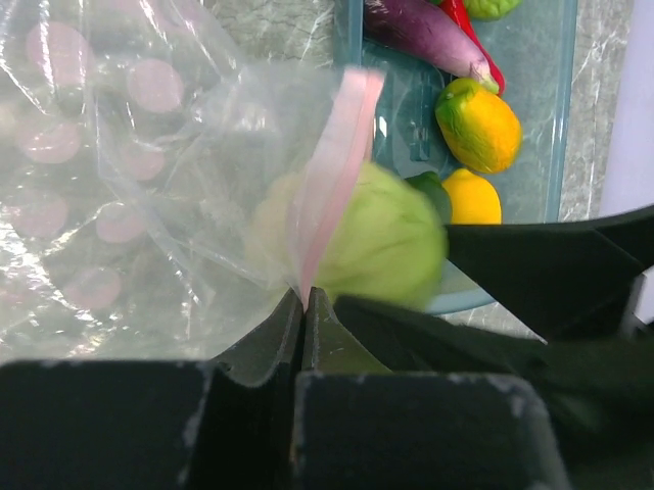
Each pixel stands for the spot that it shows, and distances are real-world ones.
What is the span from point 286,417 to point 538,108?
0.55m

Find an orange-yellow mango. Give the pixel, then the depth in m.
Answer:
(478, 125), 0.356 m

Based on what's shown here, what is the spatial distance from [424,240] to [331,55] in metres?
0.23

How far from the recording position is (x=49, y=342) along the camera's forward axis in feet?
0.86

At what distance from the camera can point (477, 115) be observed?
1.154 ft

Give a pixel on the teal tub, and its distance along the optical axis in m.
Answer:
[409,133], 0.392 m

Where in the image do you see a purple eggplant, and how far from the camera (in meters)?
[424,31], 0.322 meters

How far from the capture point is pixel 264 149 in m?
0.28

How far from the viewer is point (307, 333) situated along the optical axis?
0.324ft

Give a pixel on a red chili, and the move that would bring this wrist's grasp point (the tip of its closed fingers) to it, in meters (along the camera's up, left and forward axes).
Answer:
(478, 46), offset (0.207, -0.150, 0.224)

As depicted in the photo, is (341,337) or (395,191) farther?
(395,191)

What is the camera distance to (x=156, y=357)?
29.3cm

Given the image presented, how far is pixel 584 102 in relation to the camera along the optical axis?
54.0 centimetres

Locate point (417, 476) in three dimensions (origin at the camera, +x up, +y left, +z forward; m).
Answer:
(-0.016, -0.007, 0.028)

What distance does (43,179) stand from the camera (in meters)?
0.25

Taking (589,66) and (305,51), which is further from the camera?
(589,66)

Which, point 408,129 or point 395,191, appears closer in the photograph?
point 395,191

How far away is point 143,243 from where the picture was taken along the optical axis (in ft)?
0.92

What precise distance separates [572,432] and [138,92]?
0.29m

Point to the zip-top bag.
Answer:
(124, 153)

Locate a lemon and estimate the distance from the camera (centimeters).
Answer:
[472, 196], 37.8 centimeters

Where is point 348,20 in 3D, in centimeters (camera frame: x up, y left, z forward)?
(18.2, -1.9, 31.9)

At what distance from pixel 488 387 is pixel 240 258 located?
0.27 m
